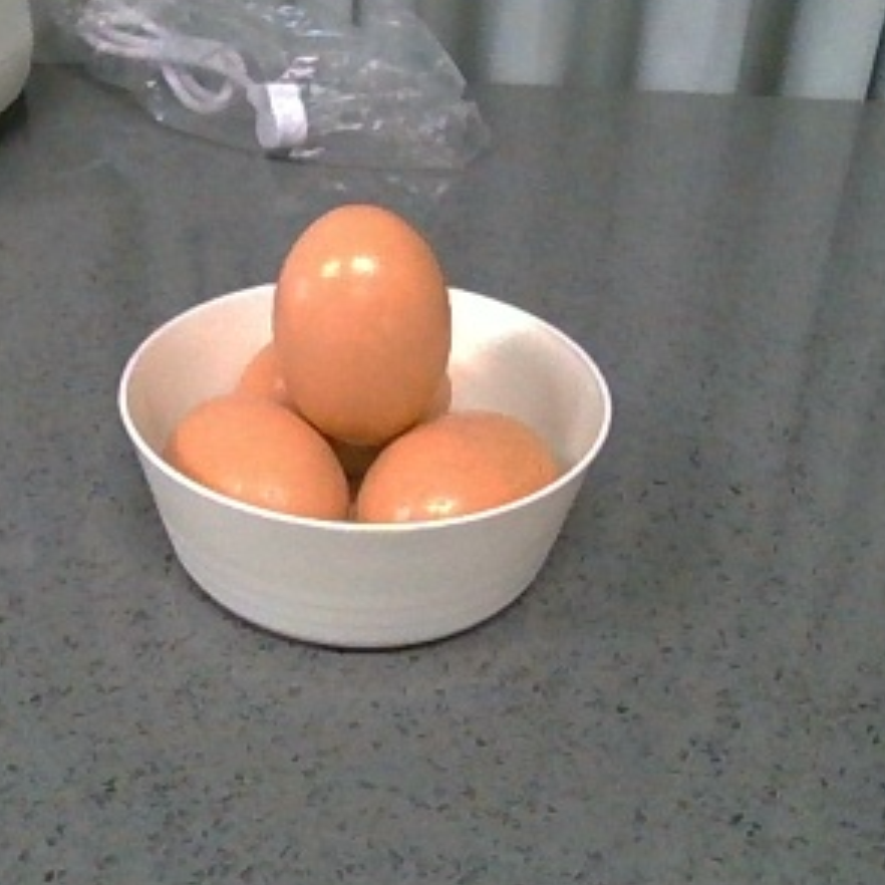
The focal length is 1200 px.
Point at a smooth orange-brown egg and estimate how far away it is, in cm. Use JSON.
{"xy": [471, 462], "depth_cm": 27.0}
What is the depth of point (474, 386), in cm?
33.2
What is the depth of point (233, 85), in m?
0.587
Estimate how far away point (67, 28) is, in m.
0.678
